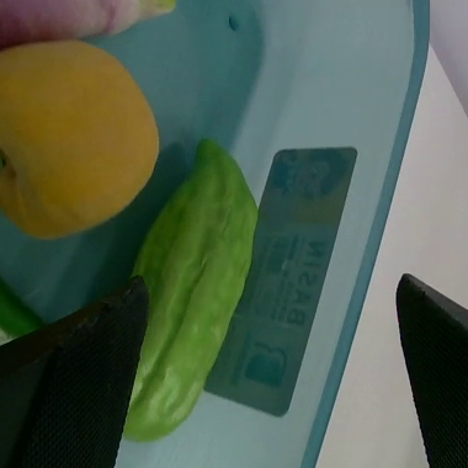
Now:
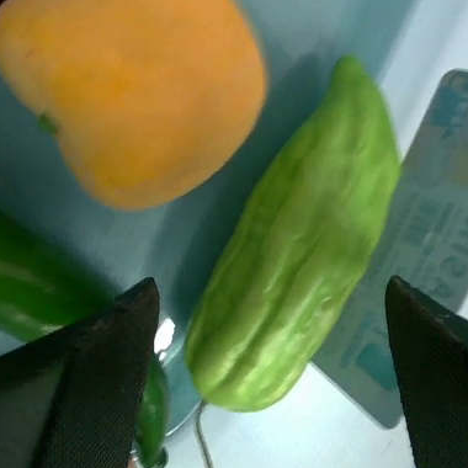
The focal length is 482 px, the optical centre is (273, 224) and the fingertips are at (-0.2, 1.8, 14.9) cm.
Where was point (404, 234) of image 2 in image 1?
[266, 266]
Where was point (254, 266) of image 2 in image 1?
[156, 291]
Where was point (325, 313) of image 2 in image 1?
[215, 330]
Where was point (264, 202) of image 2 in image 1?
[157, 242]
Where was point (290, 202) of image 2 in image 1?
[180, 237]
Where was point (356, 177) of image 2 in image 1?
[228, 216]
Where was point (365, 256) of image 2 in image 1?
[241, 280]
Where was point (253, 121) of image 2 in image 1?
[151, 169]
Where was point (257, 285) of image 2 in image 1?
[161, 306]
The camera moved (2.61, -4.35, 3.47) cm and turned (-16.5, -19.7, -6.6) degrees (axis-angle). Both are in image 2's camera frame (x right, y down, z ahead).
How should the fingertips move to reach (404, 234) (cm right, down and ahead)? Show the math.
In image 1: (266, 266)
Lens distortion: small
Without the rotation = (266, 266) rotated by (16.5, 19.7, 6.6) degrees = (443, 132)
Disparity in y = 132 - 234 = -102 px
Pixels from centre = 132 - 224 = -92 px
Depth = (focal length · move down - pixels from centre · move ahead) / disparity = (482 · (-4.35) - (-92) · 3.47) / (-102) = (-2096.7 - (-319.24)) / (-102) = -1777.46 / (-102) = 17.4 cm
Right of the camera = (x - centre x) · depth / focal length = (404 - 273) · 17.4 / 482 = 4.7 cm
Down from the camera = (y - centre y) · depth / focal length = (234 - 224) · 17.4 / 482 = 0.4 cm
Offset = (right, down, depth) - fingertips = (4.7, 0.4, 17.4) - (-0.2, 1.8, 14.9) = (4.9, -1.4, 2.5) cm
If I closed now, would that point be between the fingertips? no
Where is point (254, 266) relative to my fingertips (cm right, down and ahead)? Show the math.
In image 1: (156, 291)
Lens distortion: small
Without the rotation = (156, 291) rotated by (16.5, 19.7, 6.6) degrees = (326, 146)
Disparity in y = 146 - 266 = -120 px
Pixels from centre = 146 - 224 = -78 px
Depth = (focal length · move down - pixels from centre · move ahead) / disparity = (482 · (-4.35) - (-78) · 3.47) / (-120) = (-2096.7 - (-270.66)) / (-120) = -1826.04 / (-120) = 15.2 cm
Right of the camera = (x - centre x) · depth / focal length = (254 - 273) · 15.2 / 482 = -0.6 cm
Down from the camera = (y - centre y) · depth / focal length = (266 - 224) · 15.2 / 482 = 1.3 cm
Offset = (right, down, depth) - fingertips = (-0.6, 1.3, 15.2) - (-0.2, 1.8, 14.9) = (-0.4, -0.5, 0.3) cm
If I closed now, would that point be between the fingertips? maybe
